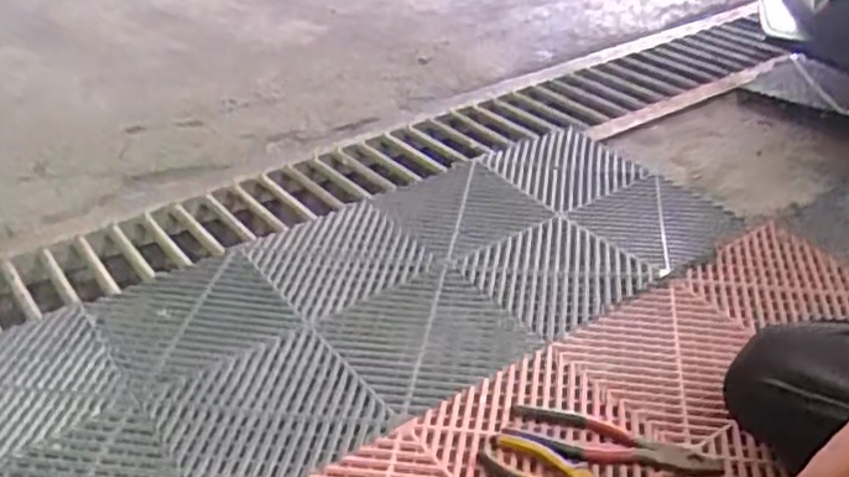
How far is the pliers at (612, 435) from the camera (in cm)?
71.3
